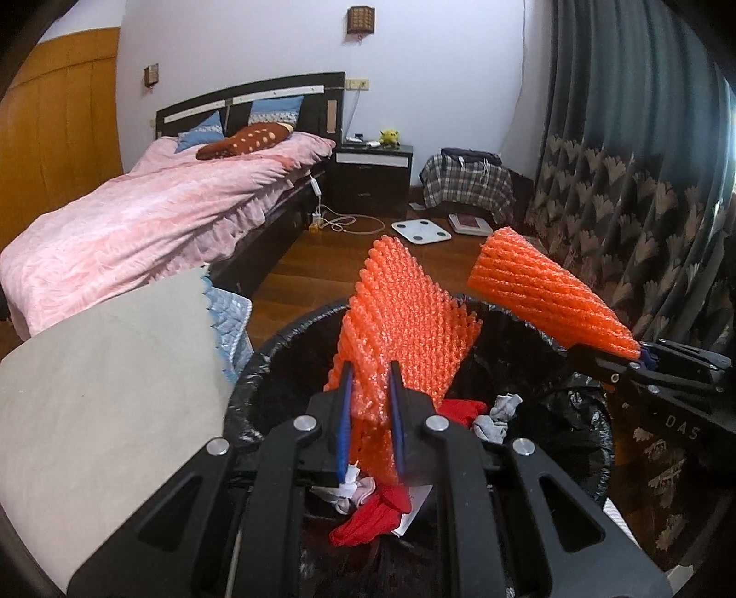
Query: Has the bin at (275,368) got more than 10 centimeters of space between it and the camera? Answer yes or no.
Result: yes
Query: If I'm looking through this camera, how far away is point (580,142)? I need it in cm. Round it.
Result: 104 centimeters
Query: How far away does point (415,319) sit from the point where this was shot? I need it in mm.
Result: 159 millimeters
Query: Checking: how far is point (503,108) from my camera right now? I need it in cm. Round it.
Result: 151 centimeters
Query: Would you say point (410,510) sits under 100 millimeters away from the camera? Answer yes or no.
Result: no
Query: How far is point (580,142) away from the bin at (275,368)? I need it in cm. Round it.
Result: 176 centimeters
